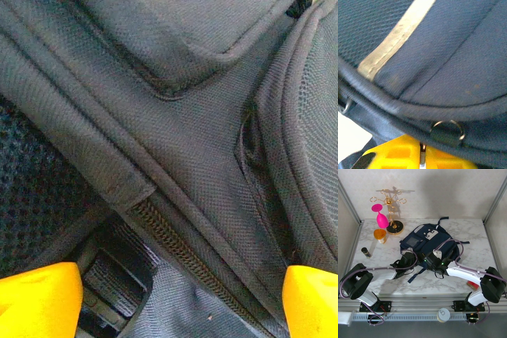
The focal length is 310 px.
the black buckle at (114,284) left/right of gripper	left
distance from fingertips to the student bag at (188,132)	46 millimeters
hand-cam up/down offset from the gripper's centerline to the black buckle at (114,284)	down 4 millimeters
